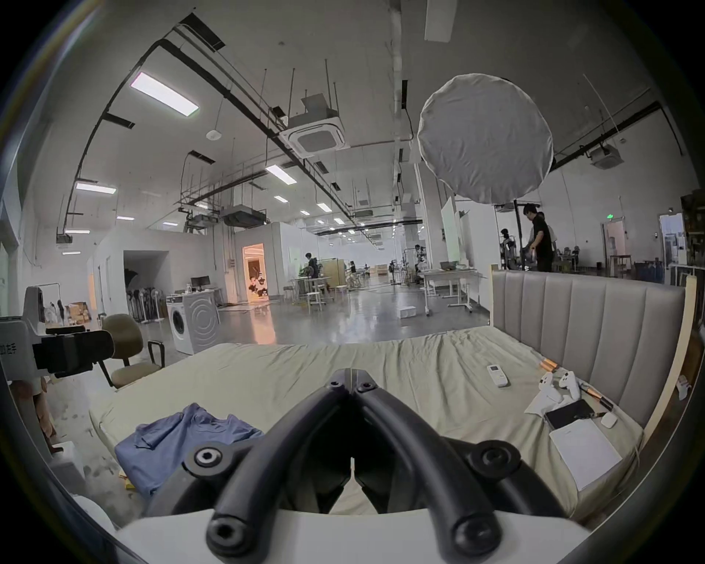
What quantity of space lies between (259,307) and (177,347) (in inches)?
150.95

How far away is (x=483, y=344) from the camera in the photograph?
2.929 feet

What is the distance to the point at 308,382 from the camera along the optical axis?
0.79m

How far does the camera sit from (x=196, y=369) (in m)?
0.89

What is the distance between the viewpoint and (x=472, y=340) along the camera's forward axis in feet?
3.19

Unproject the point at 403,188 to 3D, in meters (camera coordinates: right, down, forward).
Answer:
(1.918, -3.533, 7.212)

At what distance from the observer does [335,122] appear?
267.2 centimetres

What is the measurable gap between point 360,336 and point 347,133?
587.7cm

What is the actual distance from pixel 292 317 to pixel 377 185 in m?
6.27

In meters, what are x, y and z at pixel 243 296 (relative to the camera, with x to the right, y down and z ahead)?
(-4.181, 0.531, 7.284)

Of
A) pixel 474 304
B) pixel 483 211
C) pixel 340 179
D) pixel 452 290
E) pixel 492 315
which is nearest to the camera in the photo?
pixel 492 315

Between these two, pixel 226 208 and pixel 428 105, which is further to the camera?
pixel 226 208

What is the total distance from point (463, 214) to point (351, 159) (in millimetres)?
4937

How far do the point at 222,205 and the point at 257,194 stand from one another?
145.7 cm

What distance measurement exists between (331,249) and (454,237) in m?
4.96

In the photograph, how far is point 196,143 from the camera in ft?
13.39

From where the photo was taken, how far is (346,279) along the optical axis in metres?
7.20

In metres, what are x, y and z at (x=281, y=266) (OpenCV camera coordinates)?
(-2.579, -0.571, 7.200)

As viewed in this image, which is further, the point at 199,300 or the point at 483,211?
the point at 483,211

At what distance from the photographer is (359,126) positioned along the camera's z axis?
16.555 feet

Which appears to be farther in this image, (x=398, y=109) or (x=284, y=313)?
(x=284, y=313)

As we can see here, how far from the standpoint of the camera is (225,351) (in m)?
1.19

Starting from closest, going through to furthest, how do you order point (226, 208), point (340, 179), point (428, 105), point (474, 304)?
point (428, 105), point (474, 304), point (226, 208), point (340, 179)
